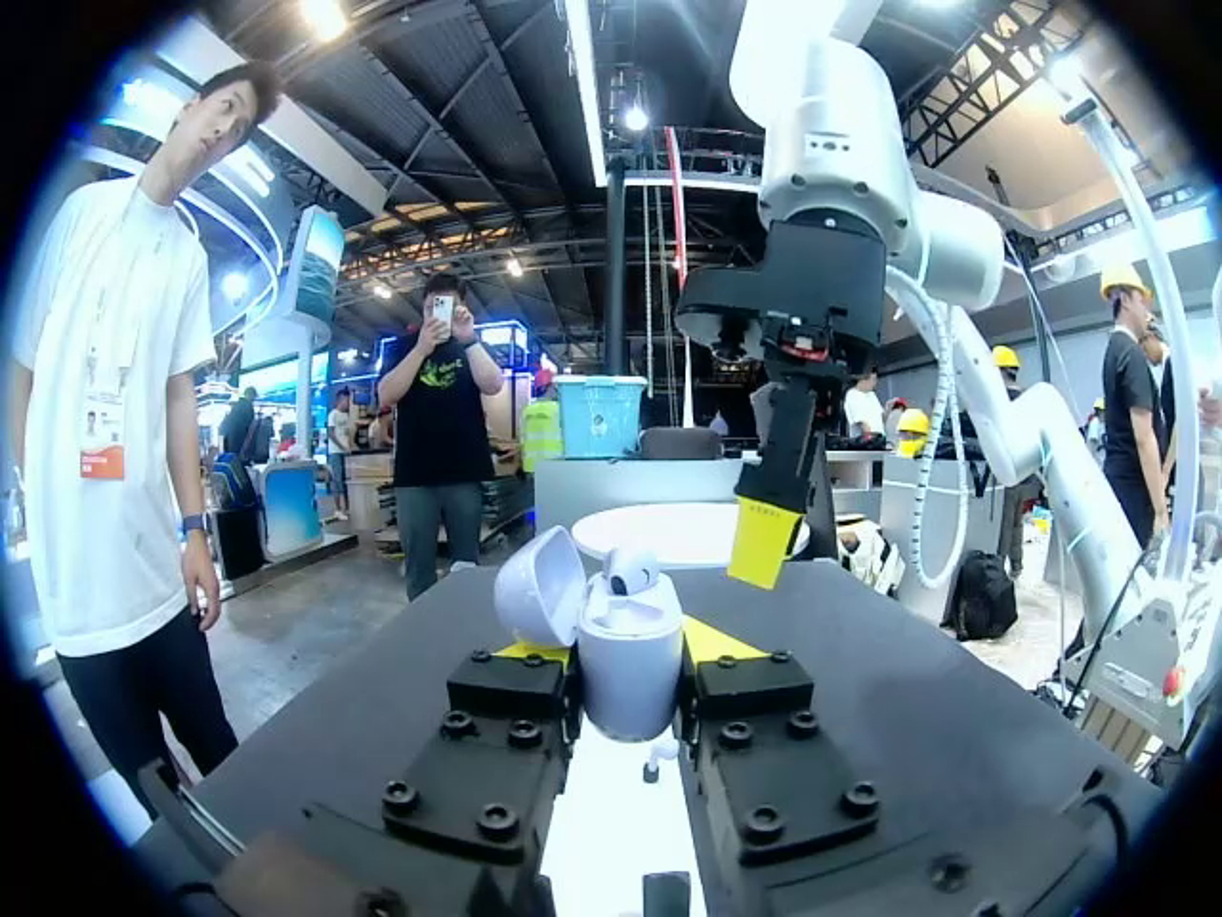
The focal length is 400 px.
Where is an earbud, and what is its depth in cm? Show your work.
Position in the image: (631, 568)
Opposite edges: (604, 572), (659, 572)
Span in the image = 659 - 604 = 55 px
Actual span ≈ 1.4 cm
Distance = focal length × actual span / span in the image = 400 × 1.4 / 55 = 10.2 cm
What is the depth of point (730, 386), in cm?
523.9
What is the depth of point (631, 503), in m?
1.388
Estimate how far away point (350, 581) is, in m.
2.142
